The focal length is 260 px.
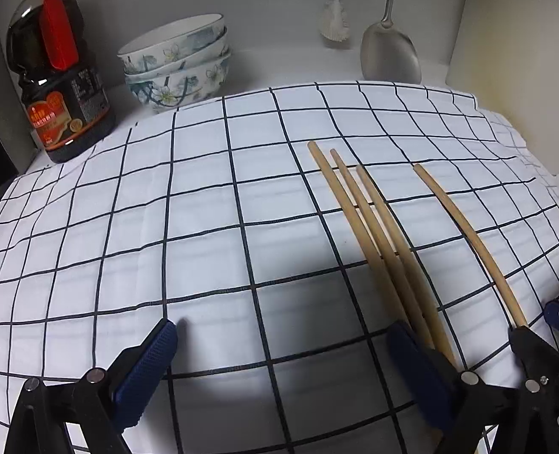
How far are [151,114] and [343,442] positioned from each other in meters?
0.345

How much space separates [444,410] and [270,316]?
86mm

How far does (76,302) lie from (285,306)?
12.8 cm

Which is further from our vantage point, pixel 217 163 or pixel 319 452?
pixel 217 163

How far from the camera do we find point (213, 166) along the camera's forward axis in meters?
0.186

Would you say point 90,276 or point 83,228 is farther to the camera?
point 83,228

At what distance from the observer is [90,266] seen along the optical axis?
0.135 meters

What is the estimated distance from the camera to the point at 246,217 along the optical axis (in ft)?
0.511

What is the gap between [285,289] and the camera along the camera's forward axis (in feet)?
0.415

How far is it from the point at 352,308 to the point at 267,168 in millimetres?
114

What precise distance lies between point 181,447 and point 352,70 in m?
0.450

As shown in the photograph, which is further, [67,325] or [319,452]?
[67,325]

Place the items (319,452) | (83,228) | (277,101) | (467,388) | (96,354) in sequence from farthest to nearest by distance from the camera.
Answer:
(277,101) → (83,228) → (96,354) → (319,452) → (467,388)

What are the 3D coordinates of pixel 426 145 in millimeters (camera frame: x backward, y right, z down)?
(-211, 139, -81)

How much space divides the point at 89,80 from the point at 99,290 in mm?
234

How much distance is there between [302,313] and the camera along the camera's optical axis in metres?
0.118

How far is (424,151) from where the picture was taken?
204 millimetres

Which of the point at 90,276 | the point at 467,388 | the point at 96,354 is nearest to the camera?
the point at 467,388

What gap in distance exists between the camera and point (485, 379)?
0.086 m

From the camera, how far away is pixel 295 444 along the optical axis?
0.079m

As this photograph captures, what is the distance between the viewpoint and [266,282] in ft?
0.423

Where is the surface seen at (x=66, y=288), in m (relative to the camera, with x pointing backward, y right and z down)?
(-0.124, -0.140, 0.036)

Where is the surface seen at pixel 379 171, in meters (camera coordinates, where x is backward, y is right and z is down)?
(-0.183, 0.075, -0.043)
